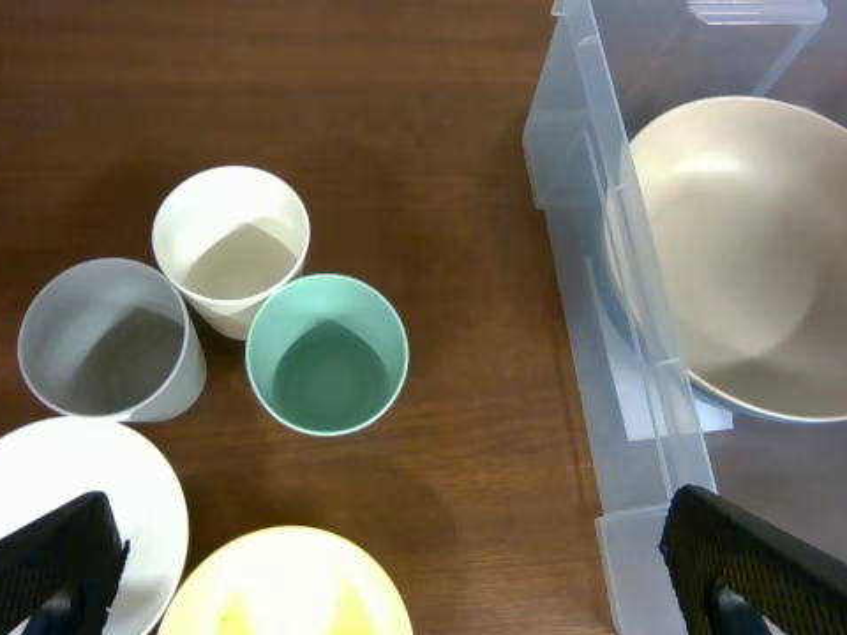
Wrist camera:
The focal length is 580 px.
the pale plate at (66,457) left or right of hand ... Left.
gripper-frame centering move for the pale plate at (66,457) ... 17.0 centimeters to the left, 12.1 centimeters down.
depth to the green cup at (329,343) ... 34.3 centimeters.
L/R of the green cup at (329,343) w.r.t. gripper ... Left.
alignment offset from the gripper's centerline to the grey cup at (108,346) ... 16.4 centimeters to the left, 8.4 centimeters down.
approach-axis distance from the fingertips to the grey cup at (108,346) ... 21.2 centimeters.
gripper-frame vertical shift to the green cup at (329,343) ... 9.1 centimeters down.
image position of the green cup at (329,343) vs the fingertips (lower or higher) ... Higher.
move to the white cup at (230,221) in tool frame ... 9.6 centimeters to the left, 2.3 centimeters down, 25.1 centimeters forward.
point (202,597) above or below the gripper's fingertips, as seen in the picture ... Below.
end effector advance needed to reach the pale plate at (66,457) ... 16.0 centimeters.
